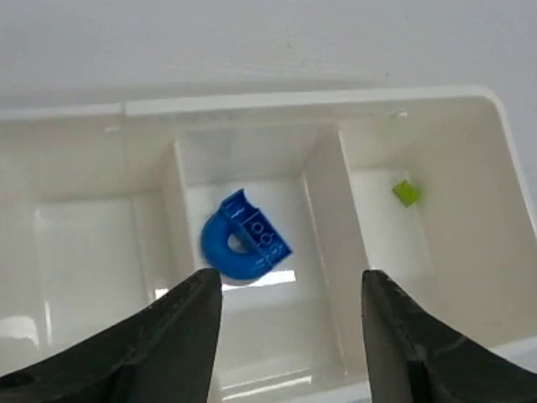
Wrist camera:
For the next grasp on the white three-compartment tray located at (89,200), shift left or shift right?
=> Left!
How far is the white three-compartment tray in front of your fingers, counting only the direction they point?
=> The white three-compartment tray: 0.121 metres.
